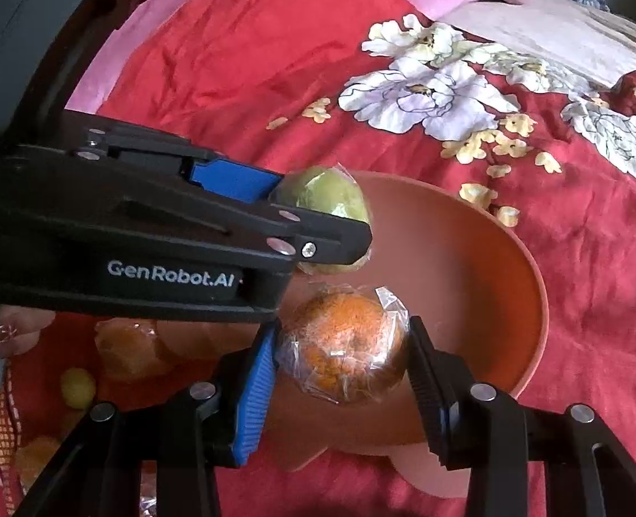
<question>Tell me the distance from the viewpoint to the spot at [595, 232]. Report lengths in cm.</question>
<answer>approx. 15.2 centimetres</answer>
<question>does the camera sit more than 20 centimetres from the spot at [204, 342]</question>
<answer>no</answer>
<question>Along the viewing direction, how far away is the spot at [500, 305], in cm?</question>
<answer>approx. 14.1 centimetres</answer>
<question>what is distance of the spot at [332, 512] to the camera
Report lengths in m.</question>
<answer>approx. 0.106 metres</answer>
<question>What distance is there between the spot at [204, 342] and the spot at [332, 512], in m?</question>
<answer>approx. 0.085 metres</answer>
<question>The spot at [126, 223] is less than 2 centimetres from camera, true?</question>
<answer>no</answer>
